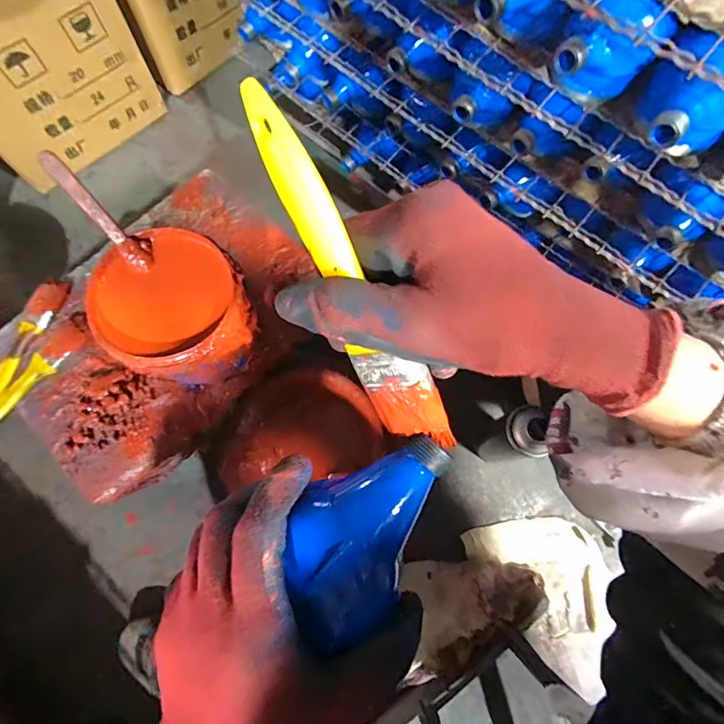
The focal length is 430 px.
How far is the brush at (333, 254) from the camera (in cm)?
19.2
